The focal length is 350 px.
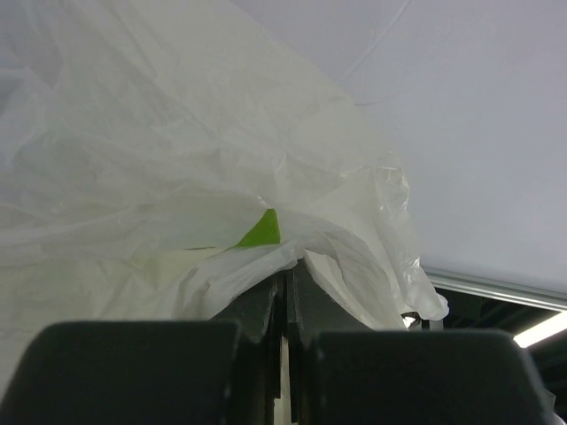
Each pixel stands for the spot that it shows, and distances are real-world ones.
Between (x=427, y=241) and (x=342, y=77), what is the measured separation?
1.301 ft

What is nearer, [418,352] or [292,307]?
[418,352]

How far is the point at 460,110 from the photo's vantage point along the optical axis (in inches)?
18.47

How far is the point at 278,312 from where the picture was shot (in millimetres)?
84

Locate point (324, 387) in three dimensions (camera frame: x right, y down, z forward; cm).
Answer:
(0.4, 1.7, 3.4)

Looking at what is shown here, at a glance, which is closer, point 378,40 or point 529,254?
point 378,40

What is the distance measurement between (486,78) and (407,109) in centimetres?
10.0

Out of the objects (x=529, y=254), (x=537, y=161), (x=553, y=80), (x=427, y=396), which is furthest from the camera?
(x=529, y=254)

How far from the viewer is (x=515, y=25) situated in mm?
380

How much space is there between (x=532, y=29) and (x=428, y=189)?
26.8cm

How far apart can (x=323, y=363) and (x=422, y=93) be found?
0.492 metres

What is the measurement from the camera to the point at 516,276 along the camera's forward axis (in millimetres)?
744

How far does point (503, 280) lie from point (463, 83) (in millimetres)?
513

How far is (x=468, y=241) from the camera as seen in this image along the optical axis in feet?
2.227

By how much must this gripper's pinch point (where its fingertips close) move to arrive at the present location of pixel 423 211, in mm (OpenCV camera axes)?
(250, -24, 487)

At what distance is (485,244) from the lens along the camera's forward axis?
67.7cm

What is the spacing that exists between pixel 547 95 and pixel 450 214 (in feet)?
0.822

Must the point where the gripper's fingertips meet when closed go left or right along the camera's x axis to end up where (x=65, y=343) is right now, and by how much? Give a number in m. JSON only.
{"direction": "left", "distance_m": 0.020}

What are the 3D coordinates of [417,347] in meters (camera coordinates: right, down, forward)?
(0.012, 0.013, 0.033)

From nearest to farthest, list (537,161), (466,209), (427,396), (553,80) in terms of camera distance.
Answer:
(427,396) → (553,80) → (537,161) → (466,209)

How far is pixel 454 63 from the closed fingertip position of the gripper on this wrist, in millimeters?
399

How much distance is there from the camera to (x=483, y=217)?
0.620m

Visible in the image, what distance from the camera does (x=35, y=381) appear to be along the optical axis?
0.101 ft

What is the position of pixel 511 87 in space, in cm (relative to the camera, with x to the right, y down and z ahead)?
(28.1, -16.0, 43.2)

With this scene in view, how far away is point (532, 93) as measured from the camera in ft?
1.422

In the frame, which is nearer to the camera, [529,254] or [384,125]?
[384,125]

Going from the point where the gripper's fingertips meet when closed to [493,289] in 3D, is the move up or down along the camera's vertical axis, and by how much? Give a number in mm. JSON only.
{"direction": "down", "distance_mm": 146}
